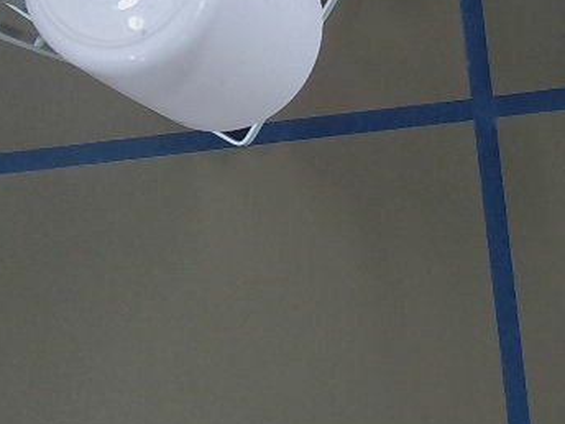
- the depth at the surface at x=508, y=20?
- Roughly 13.4 in
- Say the depth of the surface at x=317, y=204.
- Roughly 14.1 in
- I want to know how far the surface at x=53, y=10 is from the surface at x=508, y=20.
- Roughly 8.5 in
- how far the surface at x=36, y=217 from the surface at x=291, y=9
- Roughly 7.7 in
